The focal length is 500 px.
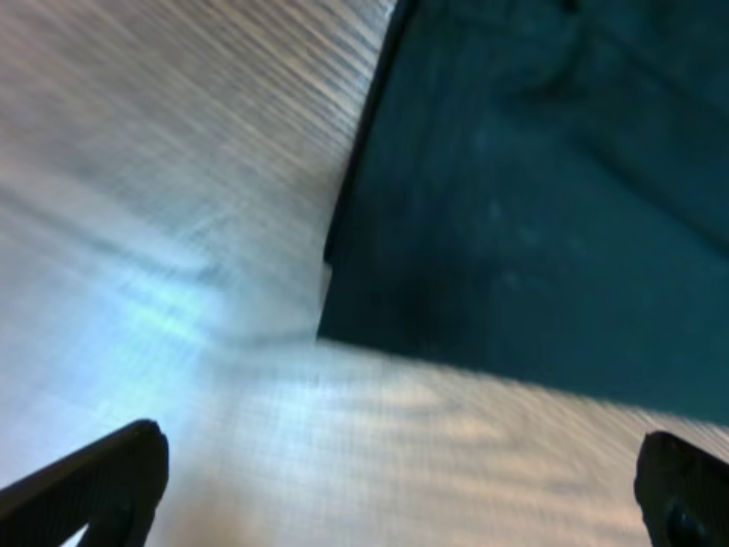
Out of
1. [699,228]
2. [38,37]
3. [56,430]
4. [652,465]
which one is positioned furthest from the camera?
[56,430]

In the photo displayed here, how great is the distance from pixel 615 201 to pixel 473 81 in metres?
0.06

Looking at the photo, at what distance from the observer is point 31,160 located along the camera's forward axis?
144 mm

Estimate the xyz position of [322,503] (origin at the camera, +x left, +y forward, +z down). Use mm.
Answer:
(16, 198, 92)

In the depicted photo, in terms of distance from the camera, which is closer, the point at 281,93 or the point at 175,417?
the point at 281,93

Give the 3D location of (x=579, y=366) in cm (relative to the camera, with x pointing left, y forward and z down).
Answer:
(-8.0, 17.8, 3.5)

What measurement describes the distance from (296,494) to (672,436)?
5.92 inches

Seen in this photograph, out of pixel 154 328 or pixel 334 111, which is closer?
pixel 334 111

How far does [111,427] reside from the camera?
179 millimetres

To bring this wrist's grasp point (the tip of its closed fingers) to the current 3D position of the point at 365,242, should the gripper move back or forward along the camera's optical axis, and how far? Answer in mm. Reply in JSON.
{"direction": "forward", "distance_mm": 62}

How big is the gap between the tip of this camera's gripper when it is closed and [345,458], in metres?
0.10

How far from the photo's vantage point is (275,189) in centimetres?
14.9

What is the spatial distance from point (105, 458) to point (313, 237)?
0.290ft

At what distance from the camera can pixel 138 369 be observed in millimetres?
171

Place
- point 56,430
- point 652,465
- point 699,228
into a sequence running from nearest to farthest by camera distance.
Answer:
point 652,465 → point 699,228 → point 56,430

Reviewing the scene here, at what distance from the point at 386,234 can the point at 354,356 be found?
0.04m

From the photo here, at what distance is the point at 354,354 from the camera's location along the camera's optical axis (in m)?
0.17

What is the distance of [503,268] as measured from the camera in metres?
0.16

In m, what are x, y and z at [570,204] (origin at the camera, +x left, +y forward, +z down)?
(-0.066, 0.154, -0.022)

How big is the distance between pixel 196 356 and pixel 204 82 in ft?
0.28

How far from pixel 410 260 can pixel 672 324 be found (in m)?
0.10

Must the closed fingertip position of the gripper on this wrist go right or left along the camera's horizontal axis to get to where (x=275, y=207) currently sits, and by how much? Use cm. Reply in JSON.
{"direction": "left", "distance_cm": 3.3}

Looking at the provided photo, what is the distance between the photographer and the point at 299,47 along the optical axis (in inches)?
5.31

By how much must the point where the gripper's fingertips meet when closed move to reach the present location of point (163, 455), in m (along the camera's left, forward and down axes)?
(0.046, 0.004, 0.002)

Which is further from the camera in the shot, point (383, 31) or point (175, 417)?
point (175, 417)

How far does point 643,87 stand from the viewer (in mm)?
141

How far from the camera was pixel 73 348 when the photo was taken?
167 millimetres
